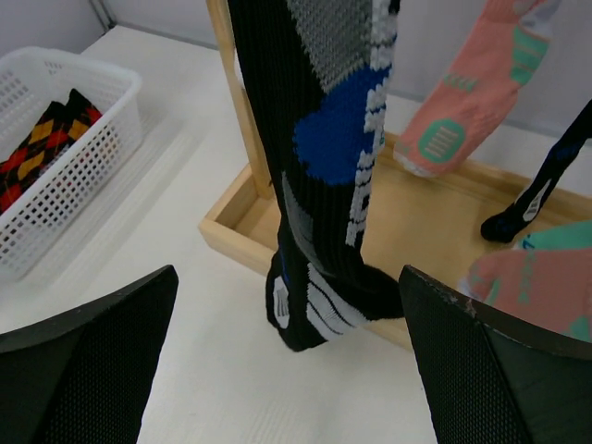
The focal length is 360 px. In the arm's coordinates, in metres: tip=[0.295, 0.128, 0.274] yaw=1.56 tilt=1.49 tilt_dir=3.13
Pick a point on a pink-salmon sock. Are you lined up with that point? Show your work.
Pink-salmon sock: pixel (502, 53)
Spot straight below the gripper: (310, 395)
Offset right in the image ≈ 0.190 m
Offset up in the image ≈ 0.246 m
Image right, in the arm's axes = (cos(yaw), sin(yaw)) = (cos(1.56), sin(1.56)) = (0.011, 1.000)
Image up, in the arm's axes = (-sin(yaw), cos(yaw)) = (-1.000, 0.011)
Move = offset right × image right + offset up × image up = 0.190 × (0.011, 1.000) + 0.246 × (-1.000, 0.011) = (-0.244, 0.193) m
New position = tip + move = (0.295, 0.128) + (-0.244, 0.193) = (0.051, 0.321) m
Distance to move = √((-0.244)² + 0.193²) = 0.311 m
Lined up (within 0.02 m)? 0.311 ≥ 0.02, so no
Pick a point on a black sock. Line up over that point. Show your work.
Black sock: pixel (500, 228)
Spot straight below the gripper: (310, 395)
Offset right in the image ≈ 0.218 m
Offset up in the image ≈ 0.156 m
Image right, in the arm's axes = (cos(yaw), sin(yaw)) = (cos(1.56), sin(1.56)) = (0.011, 1.000)
Image up, in the arm's axes = (-sin(yaw), cos(yaw)) = (-1.000, 0.011)
Move = offset right × image right + offset up × image up = 0.218 × (0.011, 1.000) + 0.156 × (-1.000, 0.011) = (-0.154, 0.220) m
New position = tip + move = (0.295, 0.128) + (-0.154, 0.220) = (0.141, 0.348) m
Distance to move = √((-0.154)² + 0.220²) = 0.269 m
Lined up already (within 0.02 m)? 0.269 ≥ 0.02, so no
